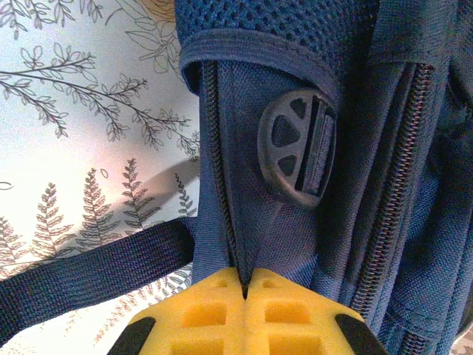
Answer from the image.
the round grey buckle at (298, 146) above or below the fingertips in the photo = above
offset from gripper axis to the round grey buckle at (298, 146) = right: 16 mm / up: 42 mm
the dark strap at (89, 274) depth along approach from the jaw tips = 30 mm
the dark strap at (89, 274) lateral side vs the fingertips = left
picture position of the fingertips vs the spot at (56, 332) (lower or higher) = higher
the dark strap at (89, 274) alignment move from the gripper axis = left: 72 mm / down: 26 mm
